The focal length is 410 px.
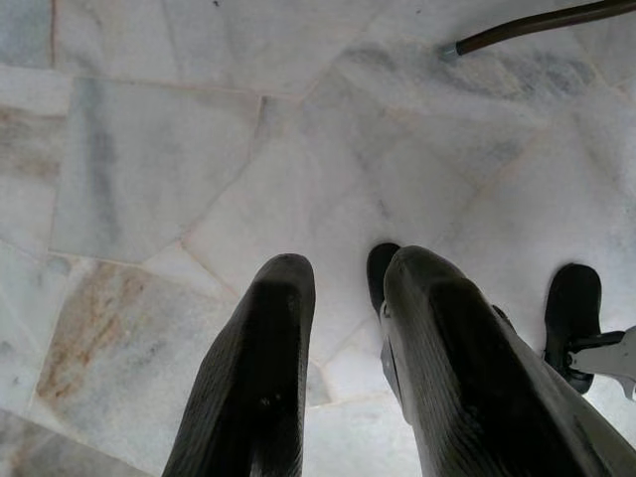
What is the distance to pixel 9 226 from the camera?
733 mm

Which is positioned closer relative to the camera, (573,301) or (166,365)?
(573,301)

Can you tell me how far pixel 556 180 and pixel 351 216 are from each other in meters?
0.328

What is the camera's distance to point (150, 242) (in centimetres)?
69.9

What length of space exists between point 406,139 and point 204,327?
1.516 feet

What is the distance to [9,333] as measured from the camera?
2.386ft

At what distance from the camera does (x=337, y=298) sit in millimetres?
662

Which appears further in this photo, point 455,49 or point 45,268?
point 45,268

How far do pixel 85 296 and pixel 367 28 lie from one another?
671 millimetres

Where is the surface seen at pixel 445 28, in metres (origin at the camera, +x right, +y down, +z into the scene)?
(0.200, -0.345, 0.653)

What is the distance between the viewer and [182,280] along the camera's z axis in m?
0.691

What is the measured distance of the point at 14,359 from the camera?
725 millimetres

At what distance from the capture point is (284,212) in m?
0.674

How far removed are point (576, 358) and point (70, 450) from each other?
0.852m

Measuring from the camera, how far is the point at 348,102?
66.6cm

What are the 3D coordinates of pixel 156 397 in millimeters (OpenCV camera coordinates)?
(-288, 274, 695)

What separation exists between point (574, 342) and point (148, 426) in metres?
0.705

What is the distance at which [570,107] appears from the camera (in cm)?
63.5

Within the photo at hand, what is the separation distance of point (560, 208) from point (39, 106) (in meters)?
0.923

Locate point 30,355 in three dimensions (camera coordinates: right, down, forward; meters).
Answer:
(-0.528, 0.207, 0.722)

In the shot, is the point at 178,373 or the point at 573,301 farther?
the point at 178,373
